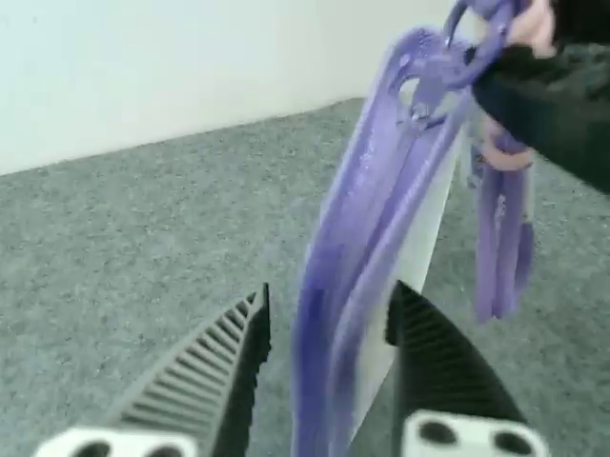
Where along the depth axis is the pouch at (381, 219), counting from the camera? Use centimetres. Just the number.
13
What's the camera's distance to the spot at (112, 130)? Use centimetres. Just the number.
42
Which lies at the greater depth: the spot at (127, 154) or the spot at (54, 69)?
spot at (127, 154)
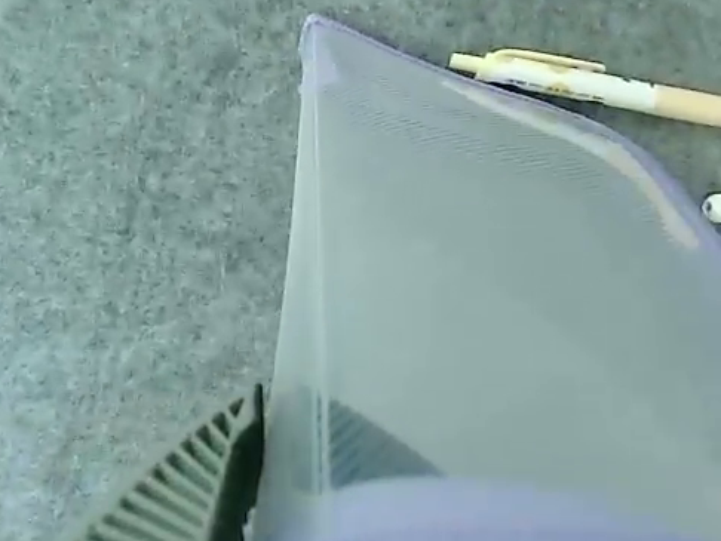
Where along the depth axis is the spot at (178, 226), counting from the camera? Use centimetres. Just the number.
24
What's the camera's distance to the spot at (2, 60)? Use centimetres. Just the number.
23
Which lies at the greater depth: the spot at (622, 270) or the spot at (202, 378)?
spot at (202, 378)
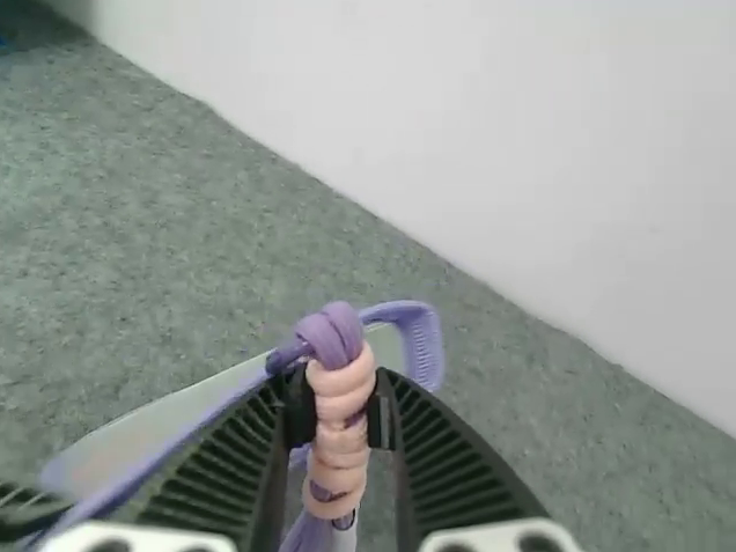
Where along the depth axis is the spot at (711, 335), counting from the camera? Use centimetres. Just the number.
44
What's the camera's distance to the spot at (587, 104)? Use centimetres. Just the number.
37
Which lies at the greater depth: the spot at (640, 210) or the spot at (665, 422)?
spot at (665, 422)
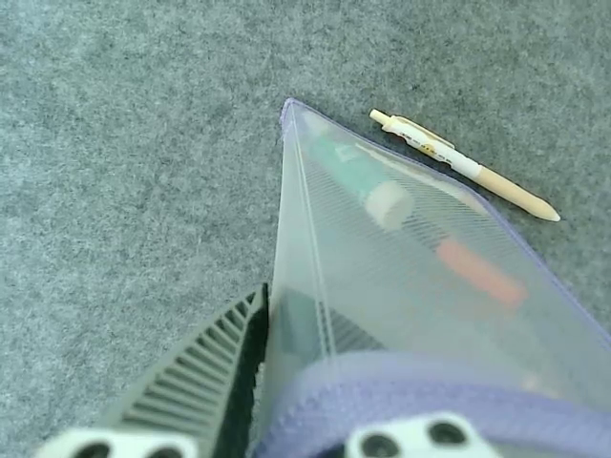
Where along the depth axis is the spot at (337, 56), counting from the camera? Use centimetres. Just the number.
25
What's the camera's distance to the spot at (184, 166)? Use centimetres. Just the number.
24
Which lies at the greater depth: the spot at (232, 404) or the spot at (209, 131)?
spot at (209, 131)
